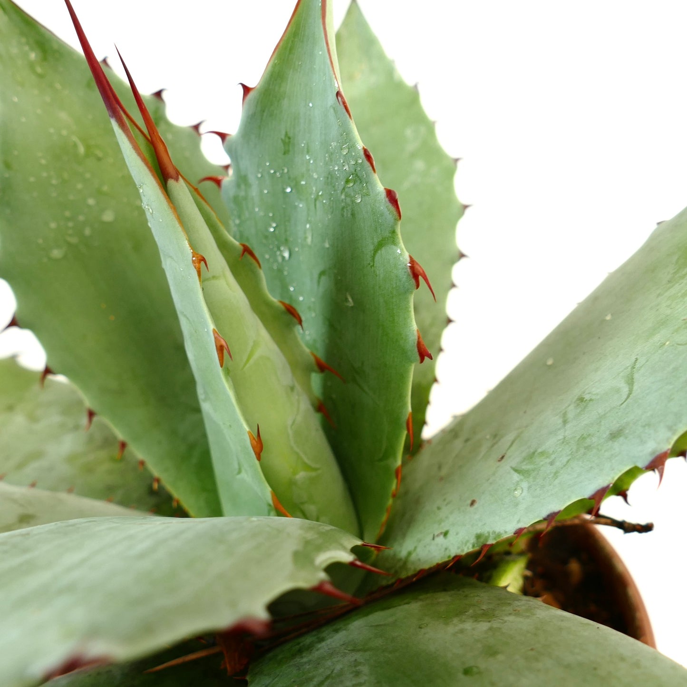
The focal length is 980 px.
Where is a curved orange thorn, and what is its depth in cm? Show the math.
Location: (153, 131)
Edge pixels: (117, 49), (175, 180)
Size in pixels = √((175 − 117)² + (180 − 49)²) = 143 px
Actual size ≈ 3.6 cm
Distance from the camera = focal length × actual size / size in pixels = 980 × 3.6 / 143 = 24.7 cm
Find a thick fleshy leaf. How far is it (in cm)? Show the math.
Location: (245, 333)
Edge pixels: (67, 3), (310, 518)
Size in pixels = √((310 − 67)² + (518 − 3)²) = 569 px
Actual size ≈ 15.0 cm
Distance from the camera = focal length × actual size / size in pixels = 980 × 15.0 / 569 = 25.8 cm
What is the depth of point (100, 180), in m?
0.30
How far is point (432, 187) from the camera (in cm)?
32.7
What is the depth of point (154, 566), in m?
0.19
